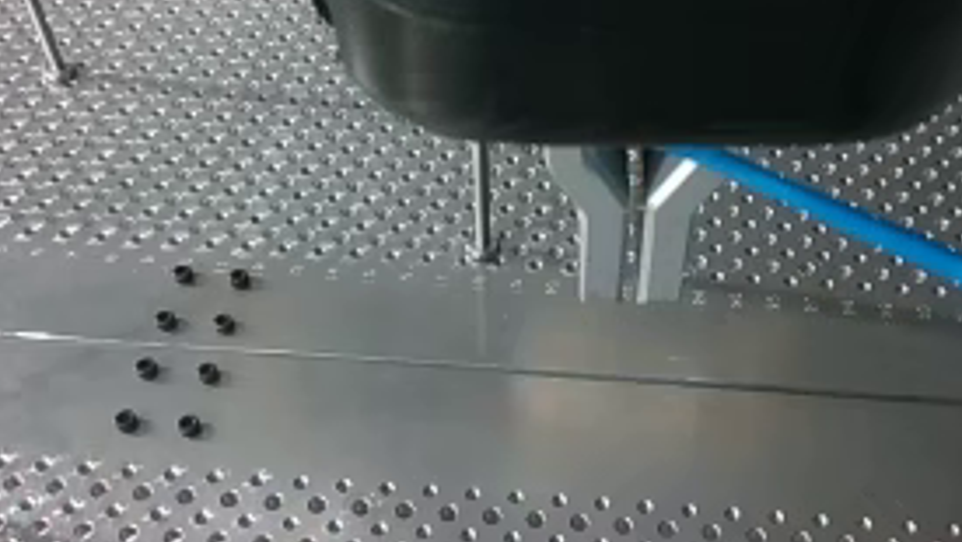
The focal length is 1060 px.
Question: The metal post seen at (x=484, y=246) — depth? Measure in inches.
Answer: It's roughly 23.1 inches from the lens.

